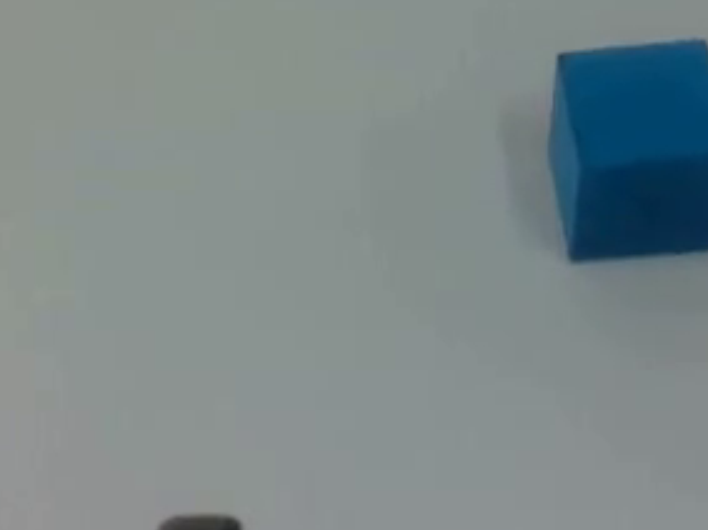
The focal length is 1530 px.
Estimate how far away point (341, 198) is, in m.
0.530
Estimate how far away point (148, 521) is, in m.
0.455
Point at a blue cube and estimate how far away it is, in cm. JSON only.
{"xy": [644, 138], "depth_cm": 47.1}
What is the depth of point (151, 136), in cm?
55.6
